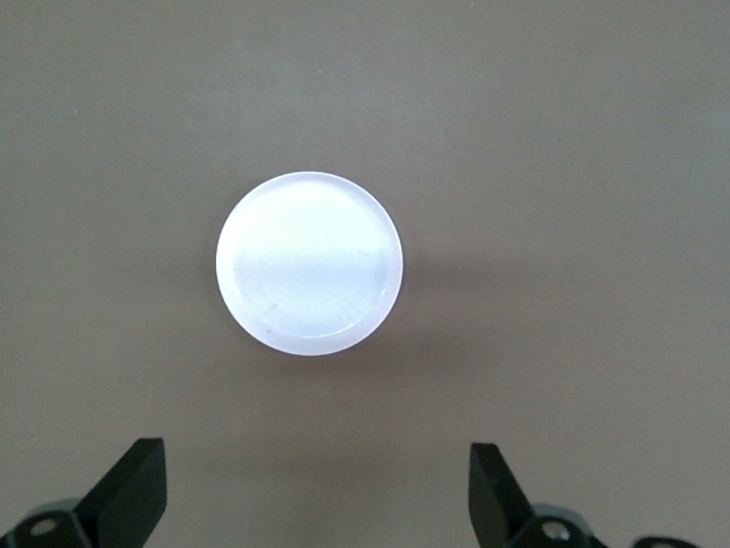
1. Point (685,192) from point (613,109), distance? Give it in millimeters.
~116 mm
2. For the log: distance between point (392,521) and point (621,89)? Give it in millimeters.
~517 mm
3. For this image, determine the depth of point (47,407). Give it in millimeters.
~541 mm
